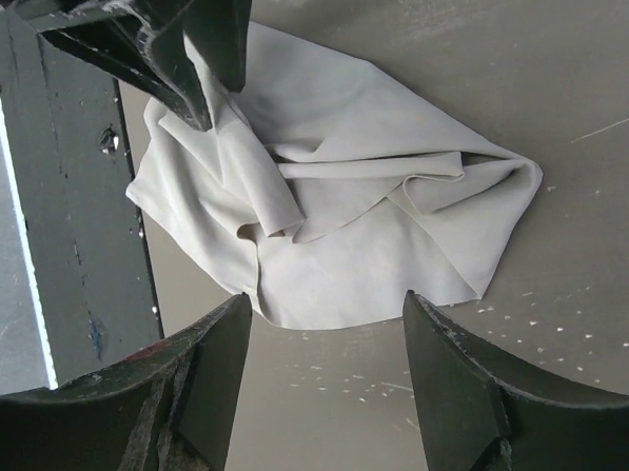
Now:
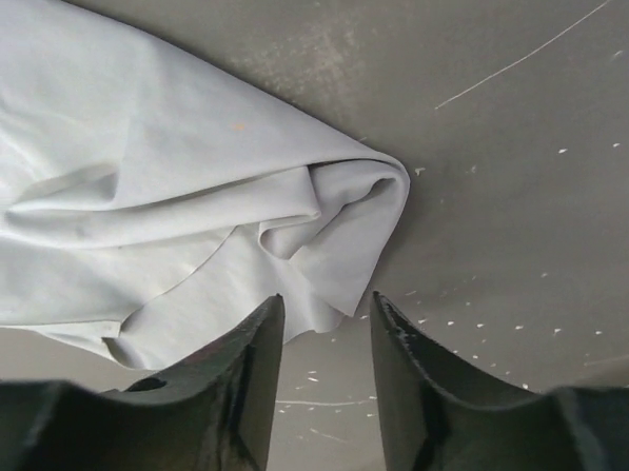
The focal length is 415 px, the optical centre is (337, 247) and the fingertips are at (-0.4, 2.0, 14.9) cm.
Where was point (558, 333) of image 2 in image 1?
out of view
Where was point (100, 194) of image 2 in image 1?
[308, 149]
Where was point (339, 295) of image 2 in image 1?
[469, 267]
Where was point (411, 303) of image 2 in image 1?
[525, 304]
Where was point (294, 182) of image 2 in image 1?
[448, 156]
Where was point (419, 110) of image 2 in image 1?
[557, 142]
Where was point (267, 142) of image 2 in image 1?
[435, 132]
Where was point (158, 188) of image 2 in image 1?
[349, 148]
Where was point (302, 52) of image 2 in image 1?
[474, 93]
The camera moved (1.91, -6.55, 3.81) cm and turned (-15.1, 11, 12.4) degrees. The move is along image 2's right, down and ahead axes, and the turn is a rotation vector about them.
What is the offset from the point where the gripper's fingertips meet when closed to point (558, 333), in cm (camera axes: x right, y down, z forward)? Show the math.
In image 1: out of view, so can't triangulate
Estimated depth ≈ 16.7 cm
Right of the camera = (x - centre x) · depth / focal length = (558 - 337) · 16.7 / 415 = 8.9 cm
Down from the camera = (y - centre y) · depth / focal length = (333 - 247) · 16.7 / 415 = 3.5 cm
From the fingertips = (right, down, depth) - fingertips = (8.9, 3.5, 16.7) - (-0.4, 2.0, 14.9) = (9.3, 1.5, 1.8) cm
Between the fingers? no
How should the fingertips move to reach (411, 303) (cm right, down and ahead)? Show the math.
In image 1: (525, 304)
Lens distortion: small
Without the rotation = (525, 304) rotated by (15.1, -11, -12.4) degrees = (433, 163)
Disparity in y = 163 - 303 = -140 px
Pixels from centre = 163 - 247 = -84 px
Depth = (focal length · move down - pixels from centre · move ahead) / disparity = (415 · (-6.55) - (-84) · 3.81) / (-140) = (-2718.25 - (-320.04)) / (-140) = -2398.21 / (-140) = 17.1 cm
Right of the camera = (x - centre x) · depth / focal length = (411 - 337) · 17.1 / 415 = 3.0 cm
Down from the camera = (y - centre y) · depth / focal length = (303 - 247) · 17.1 / 415 = 2.3 cm
From the fingertips = (right, down, depth) - fingertips = (3.0, 2.3, 17.1) - (-0.4, 2.0, 14.9) = (3.4, 0.3, 2.2) cm
Between the fingers? no
